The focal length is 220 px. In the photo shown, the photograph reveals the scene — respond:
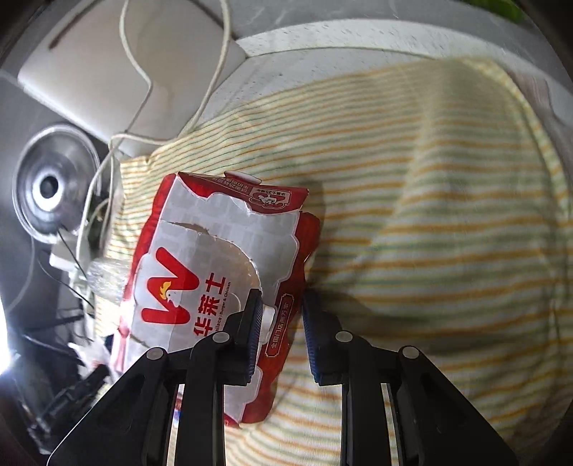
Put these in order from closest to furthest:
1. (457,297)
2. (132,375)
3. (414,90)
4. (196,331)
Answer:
(132,375)
(457,297)
(196,331)
(414,90)

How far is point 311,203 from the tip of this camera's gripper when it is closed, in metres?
0.061

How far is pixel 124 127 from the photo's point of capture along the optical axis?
231mm

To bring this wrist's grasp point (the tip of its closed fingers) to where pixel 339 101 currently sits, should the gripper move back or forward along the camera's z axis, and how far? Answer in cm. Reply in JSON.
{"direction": "forward", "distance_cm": 2.6}

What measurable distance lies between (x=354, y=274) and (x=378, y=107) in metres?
0.129

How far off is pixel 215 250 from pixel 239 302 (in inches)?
1.14

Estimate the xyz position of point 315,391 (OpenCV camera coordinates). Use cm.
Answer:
(1.7, 7.7, 9.0)

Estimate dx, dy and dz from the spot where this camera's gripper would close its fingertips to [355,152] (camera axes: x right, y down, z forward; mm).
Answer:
(48, -94, 5)

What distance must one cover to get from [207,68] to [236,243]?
343mm

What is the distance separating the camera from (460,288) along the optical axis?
0.244 ft

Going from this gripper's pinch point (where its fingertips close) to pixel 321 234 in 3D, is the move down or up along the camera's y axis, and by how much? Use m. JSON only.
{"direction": "up", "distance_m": 0.039}

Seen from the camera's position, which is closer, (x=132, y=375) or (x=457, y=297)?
(x=132, y=375)

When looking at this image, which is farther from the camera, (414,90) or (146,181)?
(146,181)

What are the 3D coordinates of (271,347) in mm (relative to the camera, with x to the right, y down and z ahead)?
(-6, 57, 105)

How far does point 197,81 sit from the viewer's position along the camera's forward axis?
0.272 metres

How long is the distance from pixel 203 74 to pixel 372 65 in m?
0.263

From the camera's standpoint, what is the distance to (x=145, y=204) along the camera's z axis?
0.248 m

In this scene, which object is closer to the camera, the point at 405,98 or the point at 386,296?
the point at 386,296

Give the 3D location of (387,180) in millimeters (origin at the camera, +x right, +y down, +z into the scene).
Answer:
(62, -34, 117)

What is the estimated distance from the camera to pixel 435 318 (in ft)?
0.250

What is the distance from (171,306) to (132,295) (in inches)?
0.99

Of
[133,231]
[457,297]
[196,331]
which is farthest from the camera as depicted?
[133,231]

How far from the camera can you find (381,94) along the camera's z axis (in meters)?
0.139

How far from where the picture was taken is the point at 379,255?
0.102 meters

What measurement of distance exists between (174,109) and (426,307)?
0.381 m

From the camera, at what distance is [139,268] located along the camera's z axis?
0.099m

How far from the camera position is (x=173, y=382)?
2.42 inches
